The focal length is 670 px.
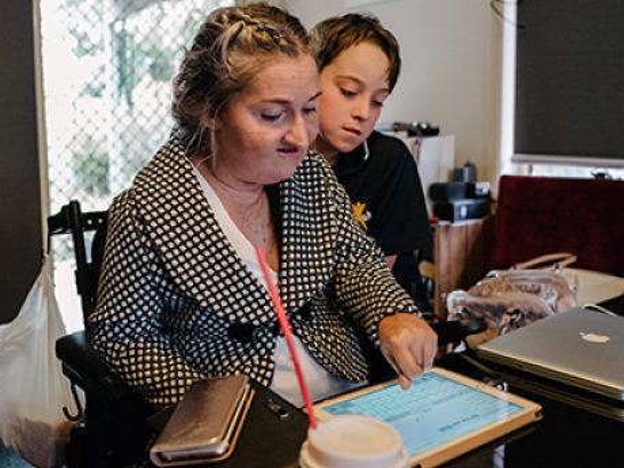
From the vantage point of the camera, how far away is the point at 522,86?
8.54ft

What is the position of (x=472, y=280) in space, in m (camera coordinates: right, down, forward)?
(0.64, 0.19, 2.68)

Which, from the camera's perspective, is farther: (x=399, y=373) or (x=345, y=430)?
(x=399, y=373)

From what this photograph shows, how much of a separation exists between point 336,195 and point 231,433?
56 centimetres

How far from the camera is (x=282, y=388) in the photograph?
39.9 inches

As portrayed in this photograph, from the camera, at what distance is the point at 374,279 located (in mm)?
1056

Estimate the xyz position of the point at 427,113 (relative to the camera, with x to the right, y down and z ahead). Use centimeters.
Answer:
(50, -52, 291)

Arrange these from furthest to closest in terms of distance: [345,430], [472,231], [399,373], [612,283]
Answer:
1. [472,231]
2. [612,283]
3. [399,373]
4. [345,430]

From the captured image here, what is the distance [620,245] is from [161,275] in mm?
1780

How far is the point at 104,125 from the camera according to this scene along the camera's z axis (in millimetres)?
2775

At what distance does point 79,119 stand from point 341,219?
1.95 meters

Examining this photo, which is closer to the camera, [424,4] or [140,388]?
[140,388]

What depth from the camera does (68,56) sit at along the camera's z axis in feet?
8.64

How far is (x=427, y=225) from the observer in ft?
4.80

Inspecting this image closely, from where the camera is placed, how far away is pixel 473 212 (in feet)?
8.50

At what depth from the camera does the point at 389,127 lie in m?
2.89

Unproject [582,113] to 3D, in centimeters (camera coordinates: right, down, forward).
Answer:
(98, -44, 245)

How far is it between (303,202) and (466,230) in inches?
64.2

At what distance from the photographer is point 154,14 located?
2.85m

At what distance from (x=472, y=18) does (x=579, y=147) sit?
670mm

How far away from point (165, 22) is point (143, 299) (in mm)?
2210

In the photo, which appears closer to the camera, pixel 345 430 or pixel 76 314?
pixel 345 430

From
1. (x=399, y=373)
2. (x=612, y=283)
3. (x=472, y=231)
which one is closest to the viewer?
(x=399, y=373)
